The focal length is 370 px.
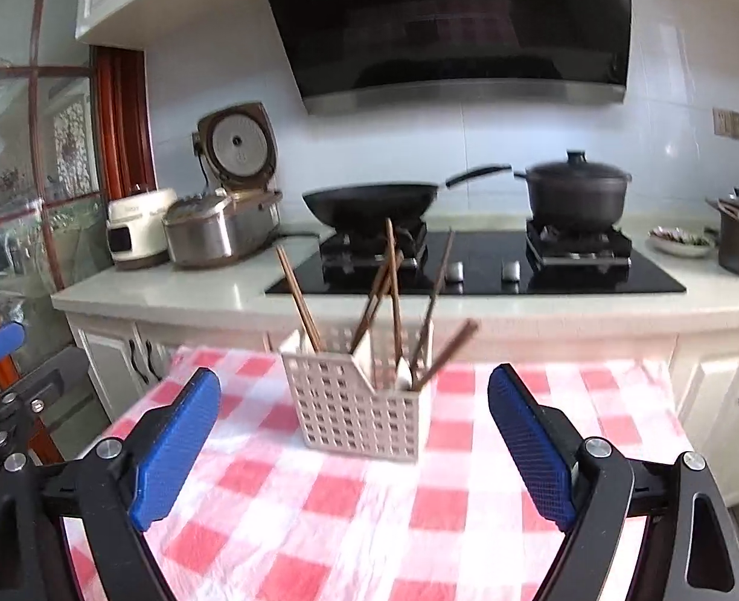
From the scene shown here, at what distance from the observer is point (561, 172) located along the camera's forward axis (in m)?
0.64

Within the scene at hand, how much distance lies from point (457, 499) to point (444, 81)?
35.43 inches

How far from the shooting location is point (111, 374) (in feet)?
2.90

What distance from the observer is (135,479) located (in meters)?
0.07

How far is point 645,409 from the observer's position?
0.40 meters

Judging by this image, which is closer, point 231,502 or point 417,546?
point 417,546

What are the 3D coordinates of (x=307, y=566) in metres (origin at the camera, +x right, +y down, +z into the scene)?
(-0.055, 0.250, 0.281)

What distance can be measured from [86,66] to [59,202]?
0.56 meters

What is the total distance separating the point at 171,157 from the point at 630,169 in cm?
159.7

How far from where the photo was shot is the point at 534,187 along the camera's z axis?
693mm

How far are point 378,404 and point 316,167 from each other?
0.91m

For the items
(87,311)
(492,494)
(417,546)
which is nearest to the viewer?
(417,546)

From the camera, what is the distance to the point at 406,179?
1053mm

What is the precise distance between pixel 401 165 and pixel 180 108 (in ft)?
2.82

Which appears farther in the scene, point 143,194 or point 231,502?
point 143,194

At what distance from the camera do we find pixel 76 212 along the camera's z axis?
1.17 m

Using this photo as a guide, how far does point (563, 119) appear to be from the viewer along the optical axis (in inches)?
34.20

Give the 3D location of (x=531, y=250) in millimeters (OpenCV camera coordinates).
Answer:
(364, -107, 776)

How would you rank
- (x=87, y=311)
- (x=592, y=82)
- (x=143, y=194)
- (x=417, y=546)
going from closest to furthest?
(x=417, y=546) → (x=592, y=82) → (x=87, y=311) → (x=143, y=194)

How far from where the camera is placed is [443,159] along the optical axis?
3.292 ft

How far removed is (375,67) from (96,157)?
111.3 cm

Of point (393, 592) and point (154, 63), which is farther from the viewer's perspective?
point (154, 63)

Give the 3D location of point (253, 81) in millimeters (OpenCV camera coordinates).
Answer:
(-375, -709, 1024)
